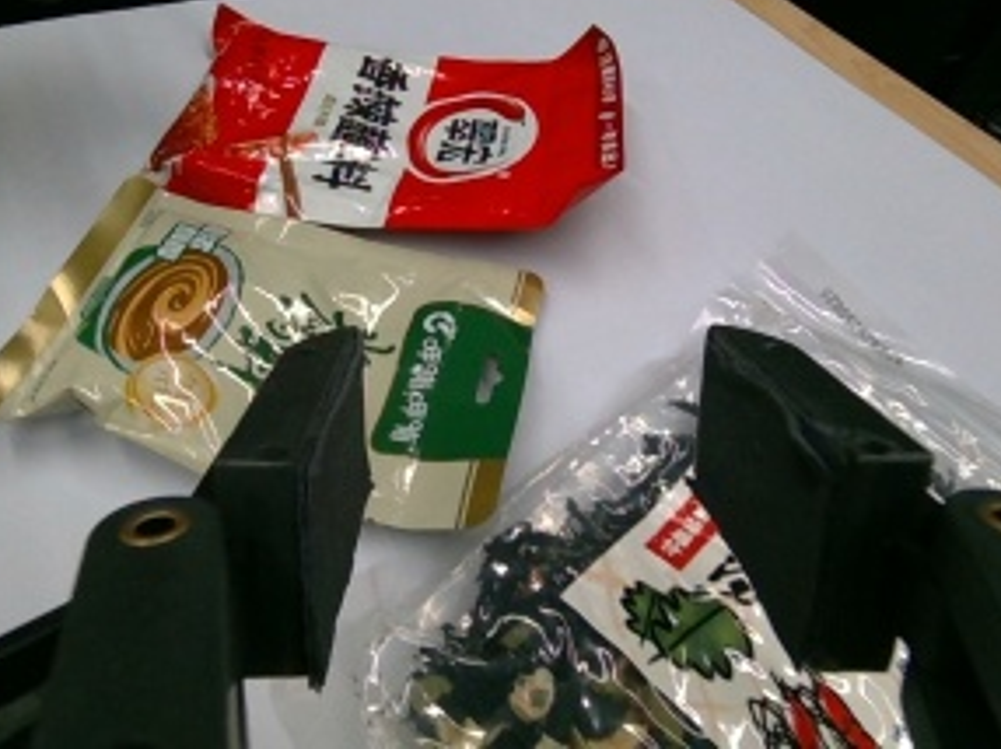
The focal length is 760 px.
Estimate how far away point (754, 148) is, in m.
0.404
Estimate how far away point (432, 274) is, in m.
0.319
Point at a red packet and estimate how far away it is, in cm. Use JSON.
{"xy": [330, 134], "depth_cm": 35.9}
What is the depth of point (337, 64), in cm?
39.6
